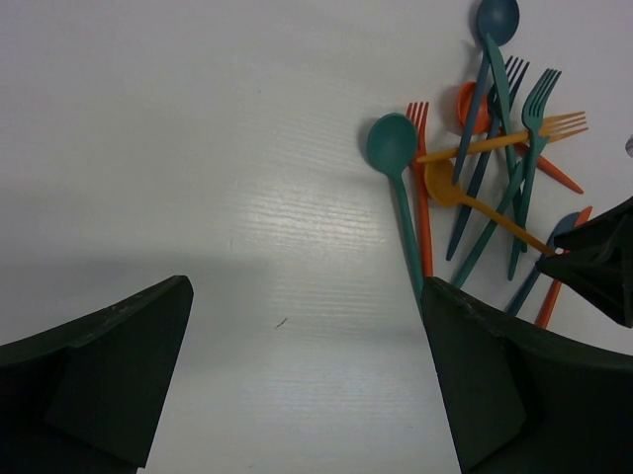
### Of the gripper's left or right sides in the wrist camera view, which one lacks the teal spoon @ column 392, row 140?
left

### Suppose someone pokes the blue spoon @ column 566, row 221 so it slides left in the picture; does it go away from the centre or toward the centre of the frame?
toward the centre

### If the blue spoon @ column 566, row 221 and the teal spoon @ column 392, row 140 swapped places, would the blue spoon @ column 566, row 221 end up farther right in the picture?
no

